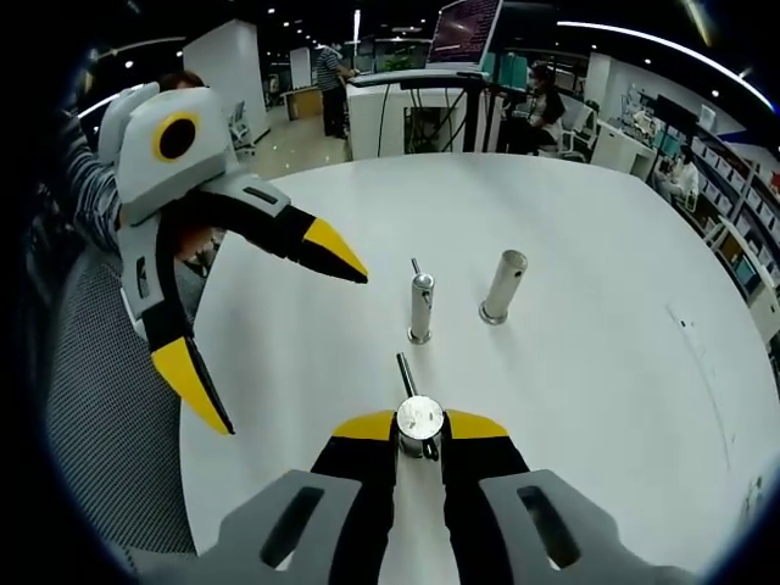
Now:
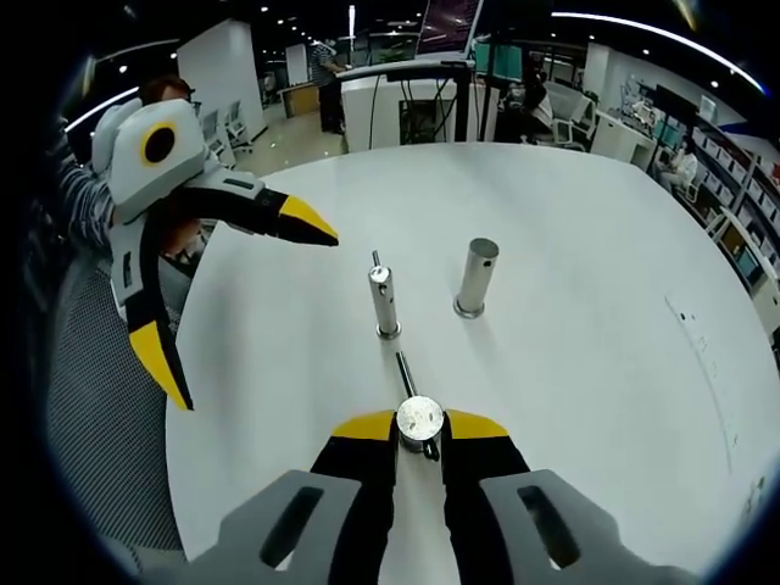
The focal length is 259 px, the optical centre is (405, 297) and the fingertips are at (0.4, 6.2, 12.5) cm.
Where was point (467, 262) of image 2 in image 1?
[497, 271]
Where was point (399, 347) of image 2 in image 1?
[427, 351]
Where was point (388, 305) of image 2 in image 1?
[427, 310]
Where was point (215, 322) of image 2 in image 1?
[233, 330]
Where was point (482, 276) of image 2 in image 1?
[510, 285]
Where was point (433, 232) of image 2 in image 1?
[454, 241]
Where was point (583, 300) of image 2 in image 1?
[593, 308]
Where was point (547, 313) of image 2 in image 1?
[563, 320]
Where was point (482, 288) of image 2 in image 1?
[508, 296]
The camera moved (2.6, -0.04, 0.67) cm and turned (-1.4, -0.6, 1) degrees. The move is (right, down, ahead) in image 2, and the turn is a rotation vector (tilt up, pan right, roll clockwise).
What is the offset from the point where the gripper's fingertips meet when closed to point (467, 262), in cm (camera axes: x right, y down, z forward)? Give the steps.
In image 1: (497, 271)
Lens distortion: too large to triangulate
Estimated depth ~ 17.2 cm
Right of the camera = (x - centre x) * depth / focal length = (467 - 405) * 17.2 / 259 = 4.1 cm
Down from the camera = (y - centre y) * depth / focal length = (262 - 297) * 17.2 / 259 = -2.3 cm
From the fingertips = (right, down, depth) - fingertips = (4.1, -2.3, 17.2) - (0.4, 6.2, 12.5) = (3.7, -8.5, 4.7) cm
Between the fingers? no
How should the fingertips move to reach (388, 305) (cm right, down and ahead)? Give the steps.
In image 1: (427, 310)
Lens distortion: small
Without the rotation = (427, 310) rotated by (1.4, 0.6, -1) degrees = (430, 303)
Parallax in x = 430 - 388 = 42 px
Pixels from centre = 430 - 405 = 25 px
Depth = (focal length * move right - pixels from centre * move ahead) / parallax = (259 * 2.6 - 25 * 0.67) / 42 = (673.4 - 16.75) / 42 = 656.65 / 42 = 15.6 cm
Right of the camera = (x - centre x) * depth / focal length = (388 - 405) * 15.6 / 259 = -1.0 cm
Down from the camera = (y - centre y) * depth / focal length = (305 - 297) * 15.6 / 259 = 0.5 cm
From the fingertips = (right, down, depth) - fingertips = (-1.0, 0.5, 15.6) - (0.4, 6.2, 12.5) = (-1.4, -5.7, 3.1) cm
Between the fingers? no
